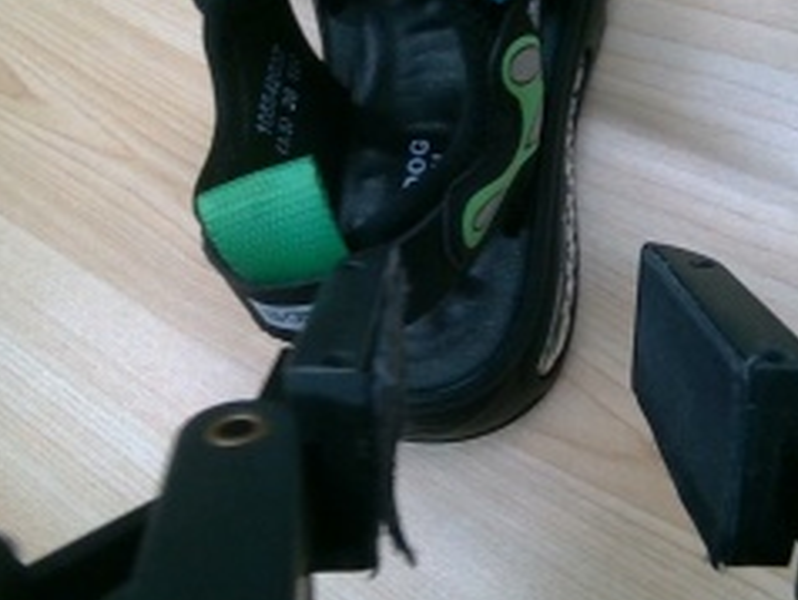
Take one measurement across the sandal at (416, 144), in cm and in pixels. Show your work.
Real span ≈ 8.4 cm
Edges: (212, 144), (571, 144)
Apparent span = 571 - 212 = 359 px
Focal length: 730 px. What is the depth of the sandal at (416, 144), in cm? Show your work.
Distance = focal length · real span / apparent span = 730 · 8.4 / 359 = 17.1 cm
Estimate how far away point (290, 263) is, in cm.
11.8
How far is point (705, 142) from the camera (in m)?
0.195
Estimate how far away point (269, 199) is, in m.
0.112
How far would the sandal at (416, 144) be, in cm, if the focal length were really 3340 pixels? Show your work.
Distance = focal length · real span / apparent span = 3340 · 8.4 / 359 = 78.2 cm
